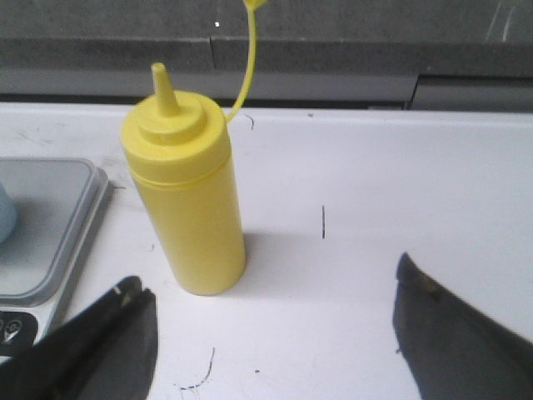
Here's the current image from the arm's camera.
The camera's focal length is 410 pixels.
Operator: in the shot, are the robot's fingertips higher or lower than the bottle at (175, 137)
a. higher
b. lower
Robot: b.
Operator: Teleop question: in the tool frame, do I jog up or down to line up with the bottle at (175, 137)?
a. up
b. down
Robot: a.
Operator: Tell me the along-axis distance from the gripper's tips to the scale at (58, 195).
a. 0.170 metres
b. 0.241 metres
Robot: b.
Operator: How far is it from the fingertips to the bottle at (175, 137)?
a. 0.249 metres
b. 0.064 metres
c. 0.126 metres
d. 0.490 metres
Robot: c.
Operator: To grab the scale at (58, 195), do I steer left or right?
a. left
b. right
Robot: a.
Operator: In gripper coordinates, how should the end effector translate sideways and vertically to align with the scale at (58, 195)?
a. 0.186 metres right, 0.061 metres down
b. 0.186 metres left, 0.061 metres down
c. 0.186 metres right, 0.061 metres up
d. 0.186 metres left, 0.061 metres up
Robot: b.
